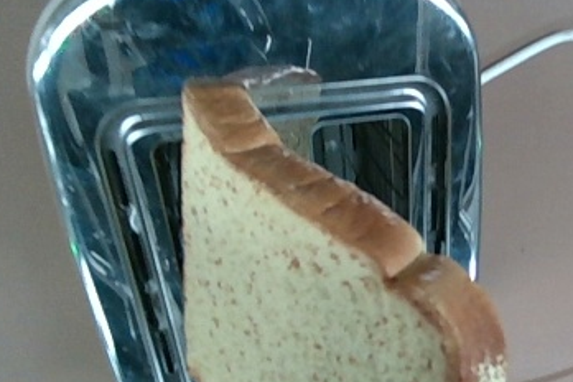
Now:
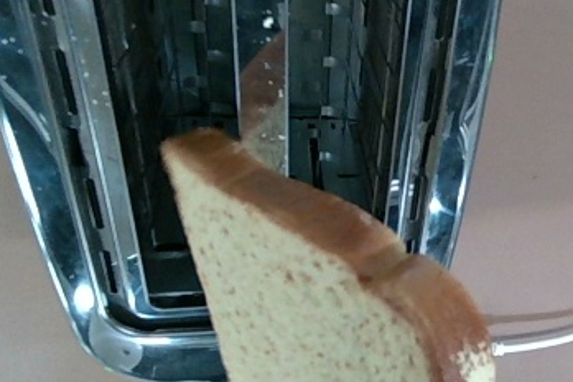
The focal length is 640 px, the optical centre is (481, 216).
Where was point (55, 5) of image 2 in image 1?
[131, 199]
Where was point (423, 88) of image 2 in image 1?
[429, 204]
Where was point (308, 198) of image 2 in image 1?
moved
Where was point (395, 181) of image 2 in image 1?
hidden
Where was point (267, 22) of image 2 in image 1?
hidden
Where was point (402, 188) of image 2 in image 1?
hidden
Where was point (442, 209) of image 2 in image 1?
hidden
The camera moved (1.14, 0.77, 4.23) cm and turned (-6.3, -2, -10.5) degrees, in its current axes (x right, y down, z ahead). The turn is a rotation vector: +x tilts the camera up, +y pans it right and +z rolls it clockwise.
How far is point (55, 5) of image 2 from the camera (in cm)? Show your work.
Same point in image 1: (131, 199)
Lens distortion: too large to triangulate
Estimated depth ~ 17.3 cm
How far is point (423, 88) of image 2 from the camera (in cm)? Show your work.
Same point in image 1: (429, 204)
Lens distortion: small
With the camera's turn undone = (429, 204) rotated by (6.3, 2, 10.5) degrees = (461, 126)
Parallax in x = 461 - 423 = 38 px
Pixels from centre = 461 - 481 = -20 px
Depth = (focal length * move right - pixels from centre * move ahead) / parallax = (640 * 1.14 - (-20) * 4.23) / 38 = (729.6 - (-84.6)) / 38 = 814.2 / 38 = 21.4 cm
